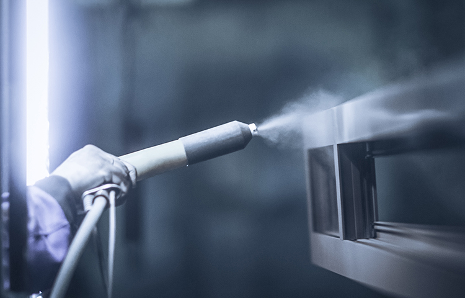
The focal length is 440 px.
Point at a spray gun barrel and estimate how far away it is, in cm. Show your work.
Pixel: (191, 148)
Edges: (132, 164), (256, 130)
Apparent size = √((256 - 132)² + (164 - 130)²) = 129 px
Actual size ≈ 20.0 cm
Depth = focal length × actual size / apparent size = 440 × 20.0 / 129 = 68.2 cm
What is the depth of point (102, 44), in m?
0.743
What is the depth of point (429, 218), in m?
0.726
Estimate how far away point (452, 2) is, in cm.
76.7
